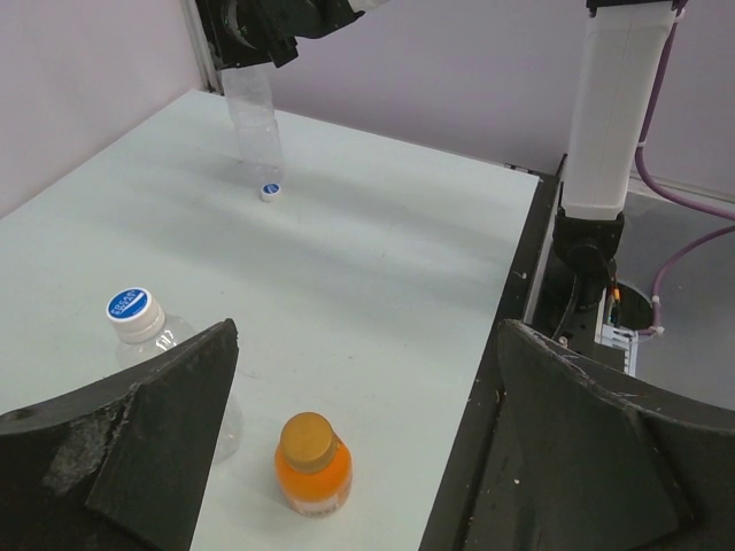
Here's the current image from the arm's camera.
Operator: Picture this frame reflected across its vertical center line. On which side of the yellow bottle located at x=312, y=458, left or right, does the little blue cap located at x=136, y=316 land? Format: JSON
Robot: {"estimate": "right"}
Operator: Pushing it away from the image centre, which direction does the little blue cap located at x=136, y=316 go: right or left? Format: JSON
Robot: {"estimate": "left"}
